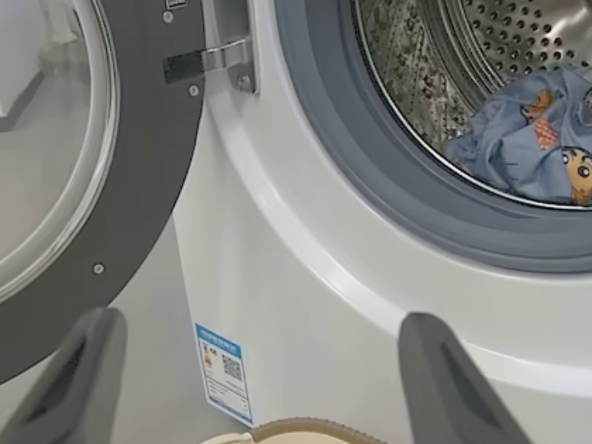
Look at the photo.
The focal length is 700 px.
pixel [216, 313] farther than pixel [103, 200] by: 18.9cm
depth offset pixel [214, 406] relative to pixel [591, 392]: 30.3cm
depth reading for pixel [550, 338]: 45.2cm
range to pixel [109, 171]: 45.3cm
pixel [110, 2] distance to camera: 41.4cm
pixel [550, 338] to pixel [214, 406] dist: 39.6cm
